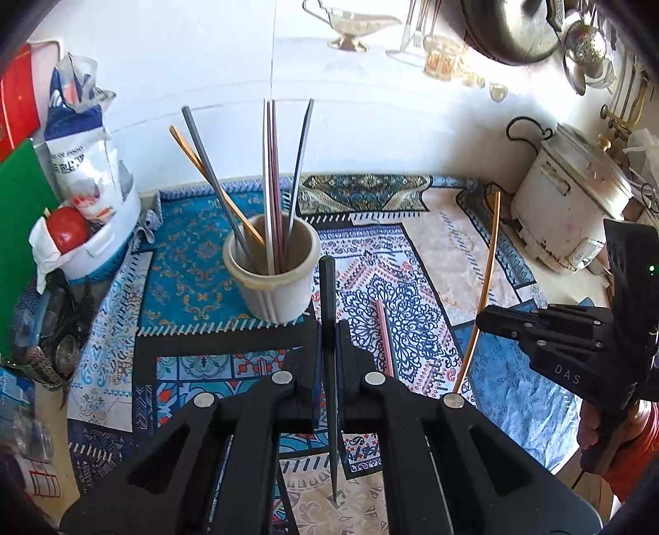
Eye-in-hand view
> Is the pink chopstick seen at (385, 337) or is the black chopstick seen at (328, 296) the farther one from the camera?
pink chopstick
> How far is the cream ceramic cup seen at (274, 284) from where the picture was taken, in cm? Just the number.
20.9
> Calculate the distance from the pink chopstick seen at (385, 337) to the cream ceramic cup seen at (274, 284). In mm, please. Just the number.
150
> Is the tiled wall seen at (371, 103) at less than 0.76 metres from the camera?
yep
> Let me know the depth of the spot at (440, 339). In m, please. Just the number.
0.292
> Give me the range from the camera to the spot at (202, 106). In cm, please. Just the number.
27.2
